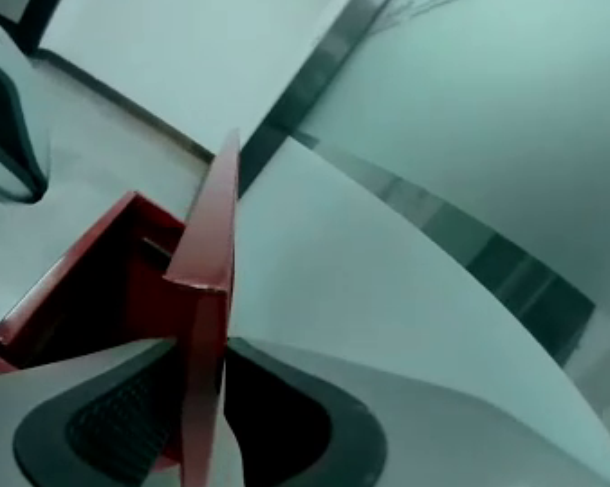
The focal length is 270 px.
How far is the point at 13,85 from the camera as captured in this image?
0.251 feet

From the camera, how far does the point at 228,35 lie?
8.136ft

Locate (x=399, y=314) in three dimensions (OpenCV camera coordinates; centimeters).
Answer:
(9.3, 6.8, 27.6)

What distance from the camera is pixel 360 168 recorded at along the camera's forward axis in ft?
1.59

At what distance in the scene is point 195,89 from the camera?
2.66 m

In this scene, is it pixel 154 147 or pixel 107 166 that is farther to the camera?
pixel 154 147

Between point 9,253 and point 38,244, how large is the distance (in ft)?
0.41

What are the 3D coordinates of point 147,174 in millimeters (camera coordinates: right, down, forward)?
(-1163, -521, 1746)

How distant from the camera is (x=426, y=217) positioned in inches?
12.43

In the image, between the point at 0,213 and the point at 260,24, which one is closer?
the point at 0,213

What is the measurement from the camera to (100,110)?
1955mm

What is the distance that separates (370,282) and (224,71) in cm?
320.6

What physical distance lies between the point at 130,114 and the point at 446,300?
11.471 feet

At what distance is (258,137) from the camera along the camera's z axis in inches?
39.30

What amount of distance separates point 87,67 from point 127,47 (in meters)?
0.60

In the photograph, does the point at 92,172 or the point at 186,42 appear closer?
the point at 92,172

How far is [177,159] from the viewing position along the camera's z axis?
2.46m

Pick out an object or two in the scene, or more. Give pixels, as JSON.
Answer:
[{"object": "red lid", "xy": [206, 237]}]
